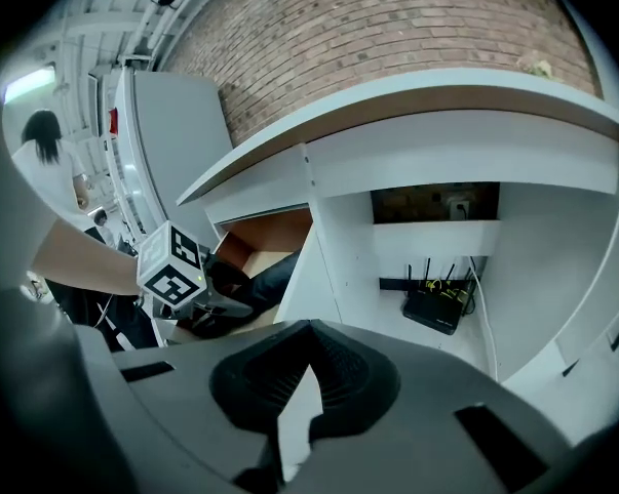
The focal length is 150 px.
(1) Tell me the distance from the camera to point (294, 229). Tell me briefly.
Solution: 29.8 centimeters, roughly.
(2) Tell me the distance from the camera to point (219, 172). Tell me briefly.
Solution: 18.7 centimeters, roughly.
(3) Tell me the distance from the camera to point (346, 227). Tell me briefly.
Solution: 31.8 centimeters, roughly.
(4) Tell me the distance from the camera to point (250, 197). Tell me briefly.
Solution: 26.5 centimeters, roughly.
(5) Tell me the distance from the camera to point (197, 218). Tell me briefly.
Solution: 64.5 centimeters, roughly.
